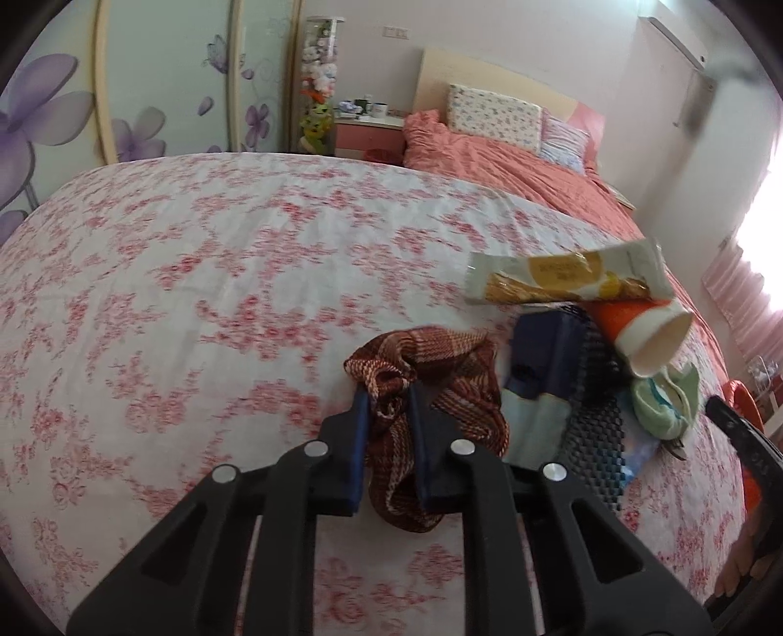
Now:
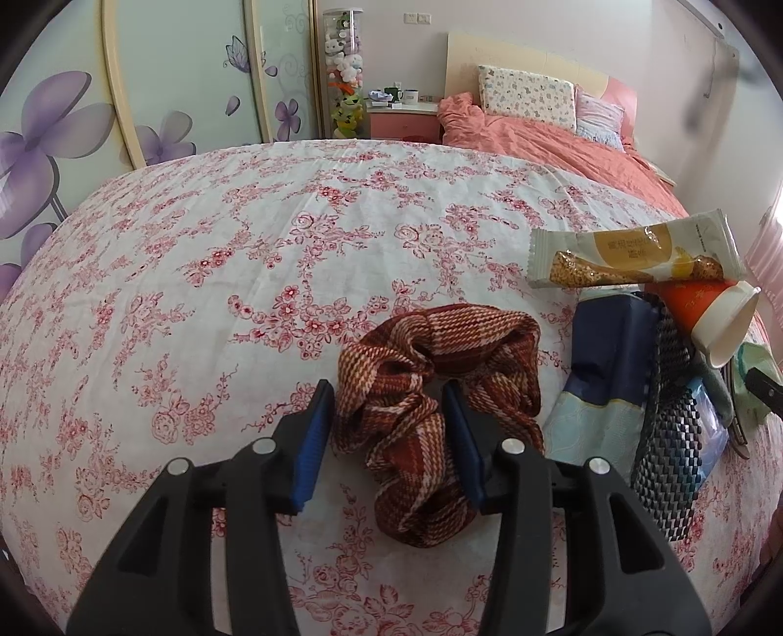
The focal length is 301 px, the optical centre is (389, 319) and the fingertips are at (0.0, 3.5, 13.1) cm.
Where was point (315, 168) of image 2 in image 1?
[279, 183]
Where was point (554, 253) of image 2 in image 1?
[489, 274]
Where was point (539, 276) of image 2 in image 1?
[475, 294]
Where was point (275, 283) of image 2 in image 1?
[239, 292]
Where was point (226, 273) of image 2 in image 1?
[194, 279]
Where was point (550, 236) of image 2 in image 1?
[487, 259]
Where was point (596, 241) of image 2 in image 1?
[529, 264]
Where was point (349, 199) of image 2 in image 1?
[308, 216]
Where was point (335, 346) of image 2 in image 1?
[290, 349]
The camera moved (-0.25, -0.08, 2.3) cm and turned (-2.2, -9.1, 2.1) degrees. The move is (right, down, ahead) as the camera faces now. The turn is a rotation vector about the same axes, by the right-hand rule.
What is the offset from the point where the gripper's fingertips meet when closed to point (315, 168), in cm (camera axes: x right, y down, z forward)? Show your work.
Same point in image 1: (279, 183)
Lens distortion: significant, but it mostly cancels in the depth
With the camera's turn undone = (279, 183) rotated by (2.2, 9.1, -2.1) degrees = (324, 179)
Shift in y = 179 - 168 = 11 px
Pixels from centre = 179 - 319 = -140 px
Depth = (focal length · move down - pixels from centre · move ahead) / shift = (301 · (-0.08) - (-140) · 2.3) / 11 = (-24.08 - (-322)) / 11 = 297.92 / 11 = 27.1 cm
Right of the camera ≈ -7.5 cm
Down from the camera ≈ -15.3 cm
Offset = (right, down, depth) - fingertips = (-7.5, -15.3, 27.1) - (0.0, 3.5, 13.1) = (-7.5, -18.8, 14.0) cm
Would the fingertips close on that exact spot? no
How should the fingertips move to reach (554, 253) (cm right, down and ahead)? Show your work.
Same point in image 1: (489, 274)
Lens distortion: too large to triangulate
Depth by eye ≈ 15.5 cm
Right of the camera ≈ 9.7 cm
Down from the camera ≈ -3.9 cm
Offset = (right, down, depth) - fingertips = (9.7, -3.9, 15.5) - (0.0, 3.5, 13.1) = (9.7, -7.4, 2.4) cm
Would the fingertips close on that exact spot? no
